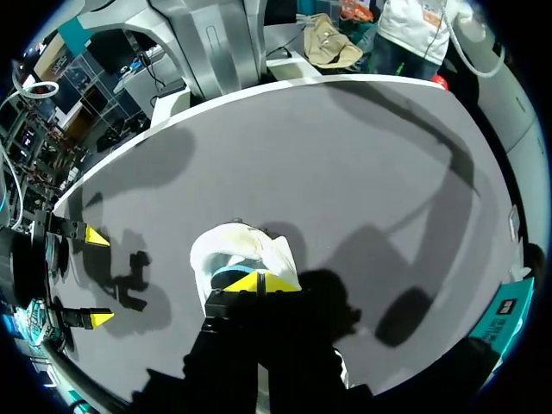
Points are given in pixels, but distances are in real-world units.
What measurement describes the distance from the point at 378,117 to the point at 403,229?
0.214 meters

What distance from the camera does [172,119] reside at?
330 mm

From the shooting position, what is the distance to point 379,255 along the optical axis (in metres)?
0.199

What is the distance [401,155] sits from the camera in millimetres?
242

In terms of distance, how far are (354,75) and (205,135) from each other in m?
0.387

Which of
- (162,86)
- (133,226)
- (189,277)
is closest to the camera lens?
(189,277)

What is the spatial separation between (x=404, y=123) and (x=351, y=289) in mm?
326

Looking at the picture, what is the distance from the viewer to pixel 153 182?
0.275 meters

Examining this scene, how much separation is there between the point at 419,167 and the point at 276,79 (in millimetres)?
694

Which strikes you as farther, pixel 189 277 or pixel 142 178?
pixel 142 178

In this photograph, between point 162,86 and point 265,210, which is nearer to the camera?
point 265,210

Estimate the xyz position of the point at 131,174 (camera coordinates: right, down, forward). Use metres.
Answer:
(-0.280, -0.064, 0.291)

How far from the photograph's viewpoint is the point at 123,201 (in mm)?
272

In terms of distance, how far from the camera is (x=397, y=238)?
20.2 cm

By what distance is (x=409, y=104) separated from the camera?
0.933ft

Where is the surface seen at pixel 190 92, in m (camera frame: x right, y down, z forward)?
(-0.383, -0.549, 0.702)

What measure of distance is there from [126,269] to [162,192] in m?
0.151

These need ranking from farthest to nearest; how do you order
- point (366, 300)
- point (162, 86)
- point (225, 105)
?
point (162, 86), point (225, 105), point (366, 300)

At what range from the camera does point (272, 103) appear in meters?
0.306

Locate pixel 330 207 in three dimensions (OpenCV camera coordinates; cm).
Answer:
(8.0, 0.2, 22.7)

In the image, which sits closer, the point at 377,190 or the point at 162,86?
the point at 377,190

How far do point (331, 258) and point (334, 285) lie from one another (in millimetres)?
35

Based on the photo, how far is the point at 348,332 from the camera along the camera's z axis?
17.1cm
